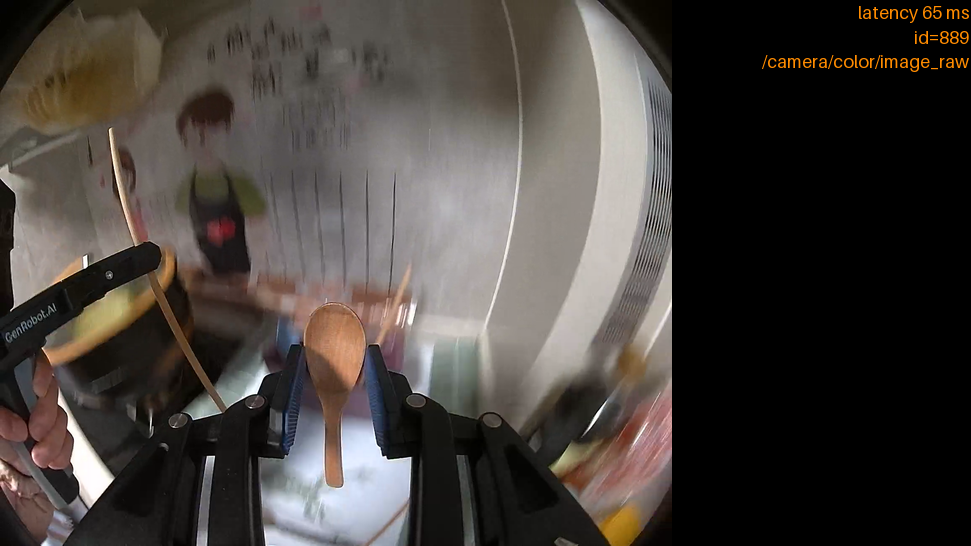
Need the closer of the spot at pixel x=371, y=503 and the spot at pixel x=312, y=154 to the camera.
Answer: The spot at pixel x=371, y=503
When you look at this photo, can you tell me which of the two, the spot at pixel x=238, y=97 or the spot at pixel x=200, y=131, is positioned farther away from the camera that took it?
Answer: The spot at pixel x=200, y=131
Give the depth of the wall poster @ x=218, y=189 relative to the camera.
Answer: 446 mm
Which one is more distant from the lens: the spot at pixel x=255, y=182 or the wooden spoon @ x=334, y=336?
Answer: The spot at pixel x=255, y=182
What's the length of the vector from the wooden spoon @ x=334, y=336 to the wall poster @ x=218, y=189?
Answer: 448 mm
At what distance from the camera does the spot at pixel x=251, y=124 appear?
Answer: 356 mm
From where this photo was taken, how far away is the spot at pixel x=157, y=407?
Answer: 362 mm
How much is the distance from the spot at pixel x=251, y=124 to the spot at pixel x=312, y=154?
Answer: 127 mm
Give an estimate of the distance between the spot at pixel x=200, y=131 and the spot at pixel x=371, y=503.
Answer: 673 mm
